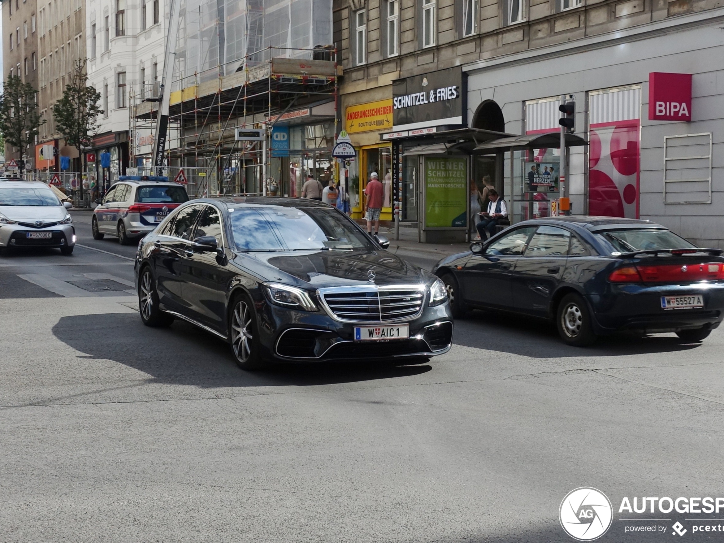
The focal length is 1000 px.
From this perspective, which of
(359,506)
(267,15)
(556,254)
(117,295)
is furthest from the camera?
(267,15)

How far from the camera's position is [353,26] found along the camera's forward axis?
34.8 m

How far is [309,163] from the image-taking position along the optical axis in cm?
3897

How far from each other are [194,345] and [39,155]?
74.3 meters

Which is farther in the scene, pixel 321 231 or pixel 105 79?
pixel 105 79

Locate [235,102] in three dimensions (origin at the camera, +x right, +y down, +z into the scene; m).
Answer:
(-4.74, -6.31, 37.23)

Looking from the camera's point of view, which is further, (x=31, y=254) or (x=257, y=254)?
(x=31, y=254)

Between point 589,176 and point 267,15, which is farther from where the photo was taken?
point 267,15

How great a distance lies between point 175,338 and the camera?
1046 cm

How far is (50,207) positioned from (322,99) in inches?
637

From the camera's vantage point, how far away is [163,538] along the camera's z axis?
433cm

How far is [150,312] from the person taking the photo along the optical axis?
11.1 metres

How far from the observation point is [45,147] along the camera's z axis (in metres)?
71.4

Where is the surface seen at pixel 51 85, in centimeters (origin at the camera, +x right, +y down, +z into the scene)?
(-2397, -1434, 7686)

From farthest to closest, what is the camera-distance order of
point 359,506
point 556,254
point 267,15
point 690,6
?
point 267,15
point 690,6
point 556,254
point 359,506

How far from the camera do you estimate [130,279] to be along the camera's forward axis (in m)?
16.9

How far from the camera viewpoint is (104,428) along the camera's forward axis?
6.39 meters

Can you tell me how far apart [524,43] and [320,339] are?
1979 centimetres

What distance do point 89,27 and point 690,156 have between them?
51313 millimetres

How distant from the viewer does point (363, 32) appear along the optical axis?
34.3 meters

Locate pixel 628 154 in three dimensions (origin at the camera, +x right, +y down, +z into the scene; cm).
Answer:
(613, -269, 2288)

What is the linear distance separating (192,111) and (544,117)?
21.2 m

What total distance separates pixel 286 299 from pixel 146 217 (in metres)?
17.6
